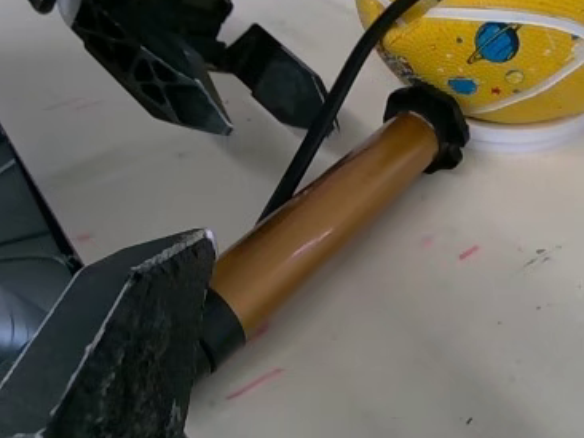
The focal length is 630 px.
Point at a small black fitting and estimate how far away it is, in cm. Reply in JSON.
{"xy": [425, 101], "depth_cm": 29.2}
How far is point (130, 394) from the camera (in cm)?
6.9
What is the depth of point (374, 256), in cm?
27.5
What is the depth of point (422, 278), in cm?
26.5
